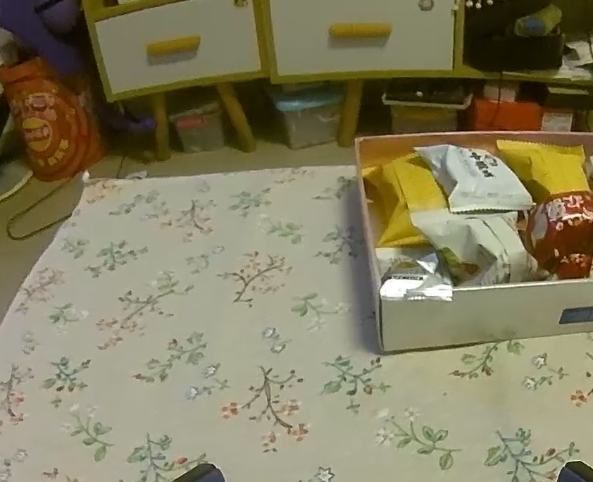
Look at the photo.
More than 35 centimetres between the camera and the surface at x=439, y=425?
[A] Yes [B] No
B
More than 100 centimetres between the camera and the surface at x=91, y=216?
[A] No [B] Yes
A
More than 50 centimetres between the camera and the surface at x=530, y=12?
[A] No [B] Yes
B
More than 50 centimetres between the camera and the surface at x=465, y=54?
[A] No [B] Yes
B
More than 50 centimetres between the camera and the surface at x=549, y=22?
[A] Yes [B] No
A
